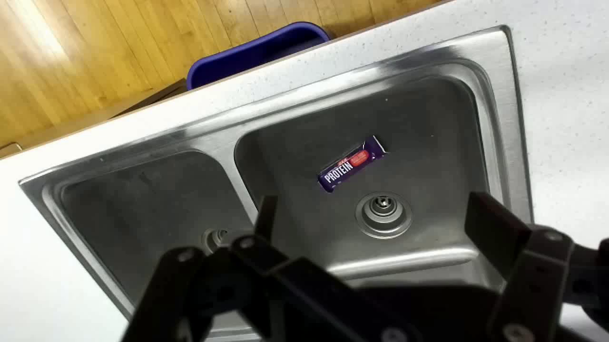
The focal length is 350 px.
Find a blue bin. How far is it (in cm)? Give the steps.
Position in the image: (248, 56)
Edges: (187, 76), (321, 28)
Span in the image = sqrt((321 - 187)^2 + (76 - 28)^2) = 142 px
Actual span ≈ 35.7 cm
Depth = focal length * actual span / span in the image = 350 * 35.7 / 142 = 88.0 cm
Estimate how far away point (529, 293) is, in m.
0.08
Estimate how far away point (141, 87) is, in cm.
146.6
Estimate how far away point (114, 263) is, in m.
0.75
